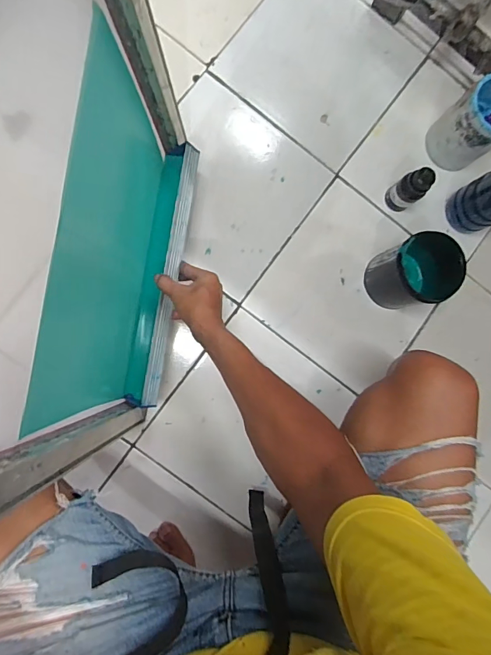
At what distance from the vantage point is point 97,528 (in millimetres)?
446

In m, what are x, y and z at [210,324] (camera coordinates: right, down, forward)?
(-0.046, -0.003, 0.530)

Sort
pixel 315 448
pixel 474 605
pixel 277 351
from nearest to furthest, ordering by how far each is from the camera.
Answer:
1. pixel 474 605
2. pixel 315 448
3. pixel 277 351

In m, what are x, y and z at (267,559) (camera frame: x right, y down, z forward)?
(0.025, 0.258, 0.455)

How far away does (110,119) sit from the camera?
42.9 centimetres

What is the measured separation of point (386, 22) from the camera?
77.1 cm

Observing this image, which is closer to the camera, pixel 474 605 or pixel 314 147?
pixel 474 605

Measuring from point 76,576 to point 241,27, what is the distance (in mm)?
868

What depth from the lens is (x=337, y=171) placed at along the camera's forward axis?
2.456ft

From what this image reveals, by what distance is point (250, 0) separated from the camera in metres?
0.735

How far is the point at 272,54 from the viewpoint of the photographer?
739 millimetres

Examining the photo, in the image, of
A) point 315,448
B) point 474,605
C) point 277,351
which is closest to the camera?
point 474,605

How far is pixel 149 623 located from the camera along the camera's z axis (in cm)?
41.0

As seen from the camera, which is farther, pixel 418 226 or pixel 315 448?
pixel 418 226

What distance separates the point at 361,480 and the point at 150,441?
41.5 centimetres

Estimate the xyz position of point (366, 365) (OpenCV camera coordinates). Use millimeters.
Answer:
(220, 69, 744)

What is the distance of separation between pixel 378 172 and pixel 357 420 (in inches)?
19.56

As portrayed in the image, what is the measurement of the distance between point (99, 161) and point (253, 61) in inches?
18.36

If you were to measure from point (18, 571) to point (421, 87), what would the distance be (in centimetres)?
95.4

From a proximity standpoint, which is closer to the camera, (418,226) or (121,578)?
(121,578)

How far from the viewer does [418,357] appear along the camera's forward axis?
462 mm

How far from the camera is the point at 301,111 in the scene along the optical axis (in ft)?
2.463

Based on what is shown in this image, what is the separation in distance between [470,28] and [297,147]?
0.342m
